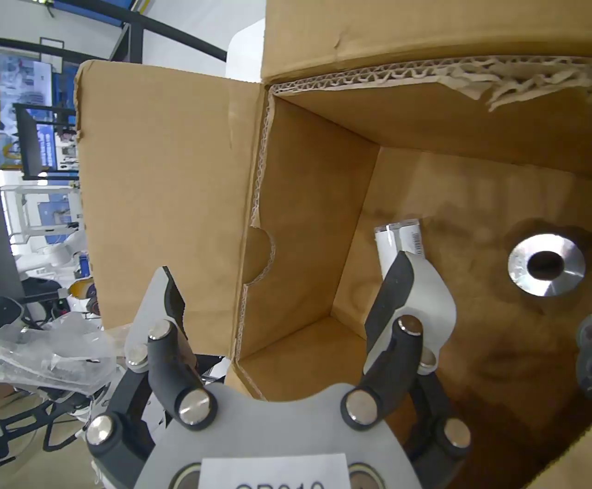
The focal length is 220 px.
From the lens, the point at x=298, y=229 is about 0.209 m away.
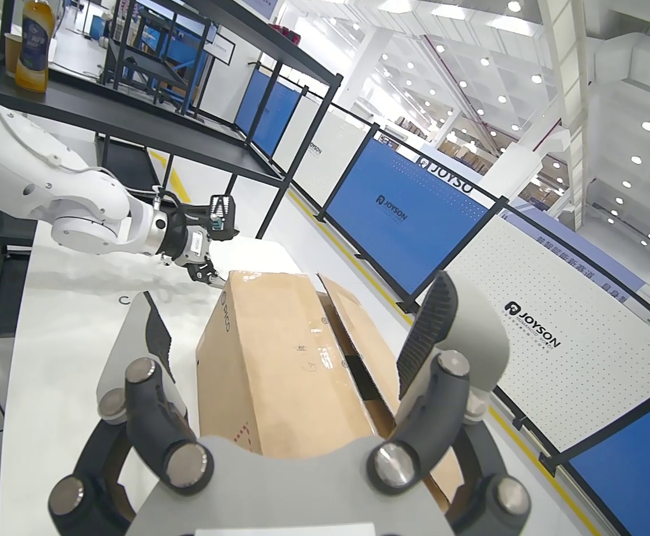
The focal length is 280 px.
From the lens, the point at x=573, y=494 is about 1.812 m away.
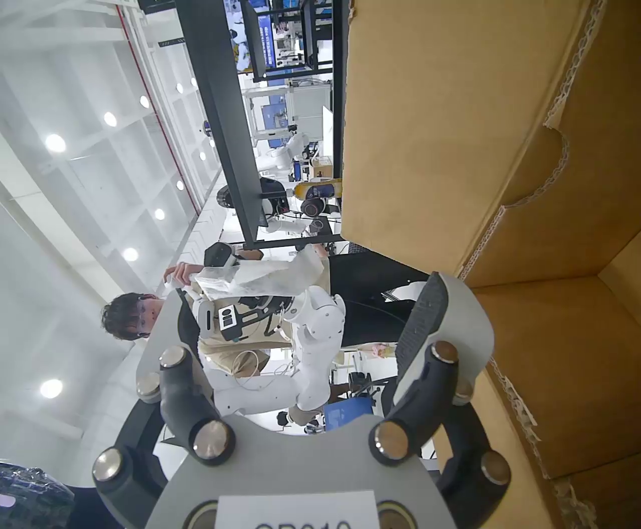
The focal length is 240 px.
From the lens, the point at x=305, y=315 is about 0.467 m away.
